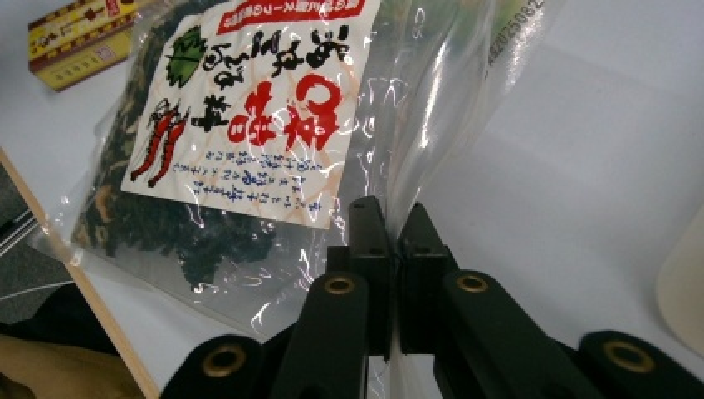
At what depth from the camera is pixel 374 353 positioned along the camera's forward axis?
0.078 m

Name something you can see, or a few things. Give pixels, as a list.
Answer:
- seaweed bag (241, 125)

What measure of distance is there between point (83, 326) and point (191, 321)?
162 millimetres

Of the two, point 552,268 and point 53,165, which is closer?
point 552,268

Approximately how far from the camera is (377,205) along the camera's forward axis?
4.11 inches

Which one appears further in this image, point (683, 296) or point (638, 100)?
point (638, 100)

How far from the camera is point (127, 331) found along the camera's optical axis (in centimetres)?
18.3

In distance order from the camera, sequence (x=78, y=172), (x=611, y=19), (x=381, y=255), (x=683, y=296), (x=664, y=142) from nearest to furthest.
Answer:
(x=381, y=255) → (x=683, y=296) → (x=664, y=142) → (x=611, y=19) → (x=78, y=172)

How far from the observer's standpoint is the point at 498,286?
6.8cm

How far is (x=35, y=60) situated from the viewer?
25.9 cm

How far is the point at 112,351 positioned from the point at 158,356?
126mm

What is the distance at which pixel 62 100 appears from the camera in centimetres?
27.1

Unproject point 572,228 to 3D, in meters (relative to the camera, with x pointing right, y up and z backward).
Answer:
(0.099, -0.013, -0.161)

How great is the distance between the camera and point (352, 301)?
0.065 meters

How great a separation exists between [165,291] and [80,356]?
0.347 ft

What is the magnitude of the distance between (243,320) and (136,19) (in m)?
0.233

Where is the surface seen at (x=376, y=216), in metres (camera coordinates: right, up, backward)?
(0.006, -0.005, -0.095)

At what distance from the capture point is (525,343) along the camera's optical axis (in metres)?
0.053
